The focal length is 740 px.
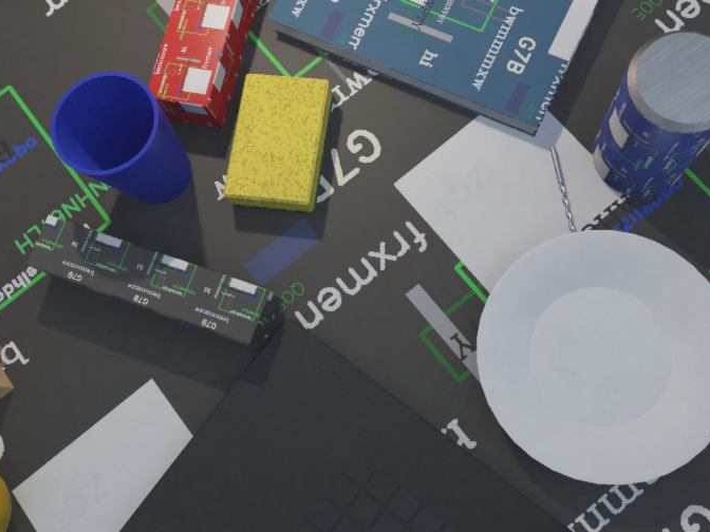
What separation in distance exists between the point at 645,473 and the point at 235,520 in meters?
0.273

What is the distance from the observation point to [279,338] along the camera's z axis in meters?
0.530

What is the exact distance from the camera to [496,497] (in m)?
0.485

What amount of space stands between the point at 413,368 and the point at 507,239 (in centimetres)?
11.7

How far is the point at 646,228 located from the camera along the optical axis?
0.526 metres

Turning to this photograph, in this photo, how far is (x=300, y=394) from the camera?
519 mm

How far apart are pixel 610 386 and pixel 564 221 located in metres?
0.123

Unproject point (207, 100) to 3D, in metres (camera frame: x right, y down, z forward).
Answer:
(-0.109, -0.123, 0.553)

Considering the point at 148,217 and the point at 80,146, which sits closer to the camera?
the point at 80,146

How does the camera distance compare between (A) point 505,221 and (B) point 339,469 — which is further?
(A) point 505,221

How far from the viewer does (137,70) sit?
612 mm

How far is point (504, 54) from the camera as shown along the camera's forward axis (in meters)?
0.553

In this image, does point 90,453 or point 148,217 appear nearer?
point 90,453

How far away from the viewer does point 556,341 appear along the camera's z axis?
51.2 centimetres

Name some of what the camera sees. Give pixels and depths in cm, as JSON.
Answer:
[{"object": "box", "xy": [155, 282], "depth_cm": 52.6}, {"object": "can", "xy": [666, 111], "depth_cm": 41.9}, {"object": "sponge", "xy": [279, 144], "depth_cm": 55.1}]

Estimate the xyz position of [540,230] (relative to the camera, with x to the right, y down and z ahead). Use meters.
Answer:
(0.136, -0.026, 0.536)

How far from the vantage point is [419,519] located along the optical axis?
1.599 feet

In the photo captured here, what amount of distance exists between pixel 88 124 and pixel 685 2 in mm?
458
